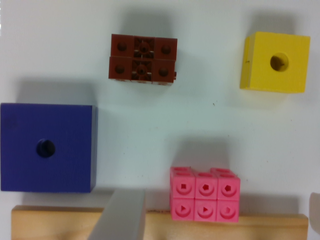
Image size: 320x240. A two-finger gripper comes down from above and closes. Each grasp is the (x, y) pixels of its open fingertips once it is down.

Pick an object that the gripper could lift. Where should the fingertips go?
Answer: [[232, 61], [308, 68]]

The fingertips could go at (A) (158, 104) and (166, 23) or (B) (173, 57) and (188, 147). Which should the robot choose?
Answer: A

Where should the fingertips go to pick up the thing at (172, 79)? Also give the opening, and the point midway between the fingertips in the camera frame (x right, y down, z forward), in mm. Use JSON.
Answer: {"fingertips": [[141, 95], [145, 30]], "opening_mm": 61, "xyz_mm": [-16, -54, 291]}

